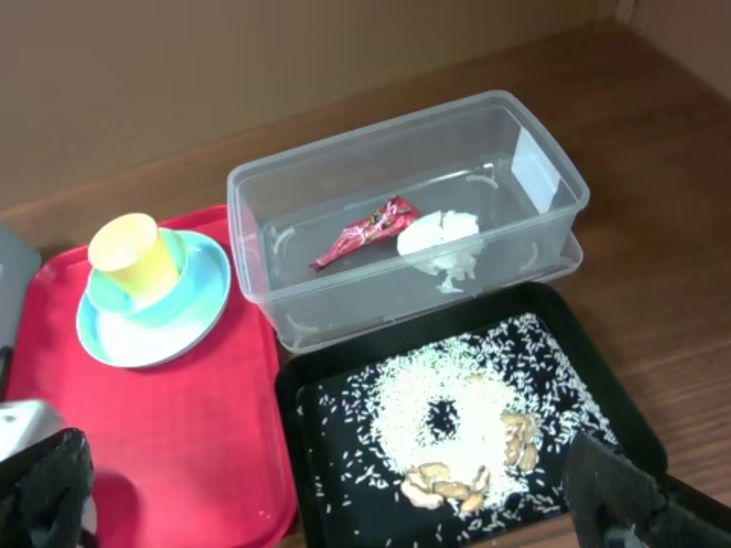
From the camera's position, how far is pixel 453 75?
73.0cm

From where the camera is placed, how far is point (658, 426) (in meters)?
0.414

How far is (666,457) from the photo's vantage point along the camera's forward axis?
14.51 inches

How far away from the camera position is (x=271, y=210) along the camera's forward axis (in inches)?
22.53

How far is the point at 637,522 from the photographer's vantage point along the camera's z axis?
7.7cm

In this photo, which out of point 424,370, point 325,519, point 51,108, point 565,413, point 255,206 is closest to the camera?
point 325,519

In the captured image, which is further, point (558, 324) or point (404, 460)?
point (558, 324)

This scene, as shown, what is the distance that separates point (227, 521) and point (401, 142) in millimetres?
410

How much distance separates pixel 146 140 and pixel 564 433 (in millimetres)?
641

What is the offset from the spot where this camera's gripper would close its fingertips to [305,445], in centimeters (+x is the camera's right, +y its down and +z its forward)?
(-4.7, 11.8, 34.2)

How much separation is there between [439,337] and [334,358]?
103 mm

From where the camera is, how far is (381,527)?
0.394 metres

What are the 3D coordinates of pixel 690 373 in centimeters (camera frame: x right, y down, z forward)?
(27.3, 8.4, 43.5)

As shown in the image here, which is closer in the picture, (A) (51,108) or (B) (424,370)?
(B) (424,370)

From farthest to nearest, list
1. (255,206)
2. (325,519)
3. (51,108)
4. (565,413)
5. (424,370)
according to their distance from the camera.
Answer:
(51,108), (255,206), (424,370), (565,413), (325,519)

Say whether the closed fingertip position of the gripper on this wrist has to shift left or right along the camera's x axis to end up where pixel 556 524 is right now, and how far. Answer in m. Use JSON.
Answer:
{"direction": "right", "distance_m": 0.150}

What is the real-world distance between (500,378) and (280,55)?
19.50 inches

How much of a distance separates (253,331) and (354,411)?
0.142 meters

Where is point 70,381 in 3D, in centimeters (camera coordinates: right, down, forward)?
(-31.9, 11.6, 50.9)

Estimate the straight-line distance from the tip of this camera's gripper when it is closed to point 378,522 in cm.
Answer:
34.4

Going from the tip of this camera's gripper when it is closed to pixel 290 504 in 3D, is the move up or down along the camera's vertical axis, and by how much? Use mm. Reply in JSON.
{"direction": "down", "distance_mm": 156}

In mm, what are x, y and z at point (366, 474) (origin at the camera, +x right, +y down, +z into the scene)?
(0, 169, 417)

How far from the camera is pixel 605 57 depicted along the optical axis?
705 mm

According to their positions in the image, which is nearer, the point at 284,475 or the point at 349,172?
the point at 284,475

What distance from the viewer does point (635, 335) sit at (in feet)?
1.514

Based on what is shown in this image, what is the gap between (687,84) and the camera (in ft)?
2.126

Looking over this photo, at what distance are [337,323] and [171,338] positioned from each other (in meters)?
0.186
